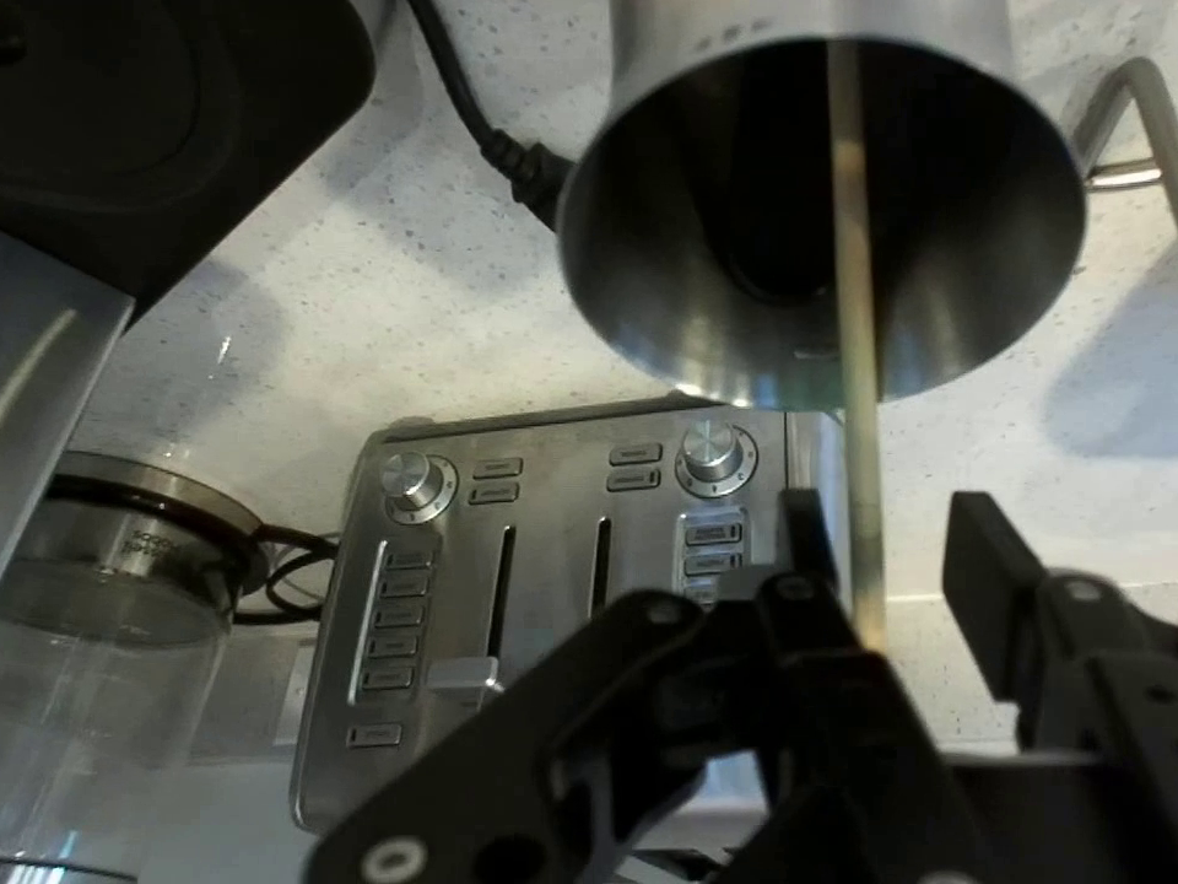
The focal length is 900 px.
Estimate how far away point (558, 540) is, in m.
0.41
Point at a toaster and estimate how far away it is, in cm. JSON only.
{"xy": [551, 491], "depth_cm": 42.1}
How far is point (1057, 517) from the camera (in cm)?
53.6
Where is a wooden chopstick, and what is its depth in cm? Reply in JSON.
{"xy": [853, 283], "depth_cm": 17.0}
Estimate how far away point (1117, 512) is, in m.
0.53
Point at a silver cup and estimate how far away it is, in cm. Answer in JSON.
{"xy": [723, 332], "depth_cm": 17.8}
